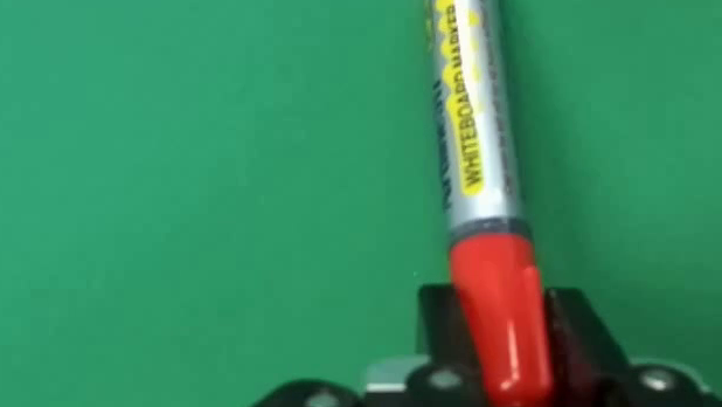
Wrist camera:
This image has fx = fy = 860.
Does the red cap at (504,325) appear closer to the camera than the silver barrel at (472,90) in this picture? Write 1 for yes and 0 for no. 1
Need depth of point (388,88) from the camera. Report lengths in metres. 0.24 metres
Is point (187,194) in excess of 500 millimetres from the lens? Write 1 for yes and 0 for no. 0
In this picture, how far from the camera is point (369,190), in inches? 9 inches
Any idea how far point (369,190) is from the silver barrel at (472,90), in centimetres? 5 centimetres
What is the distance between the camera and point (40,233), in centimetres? 28 centimetres
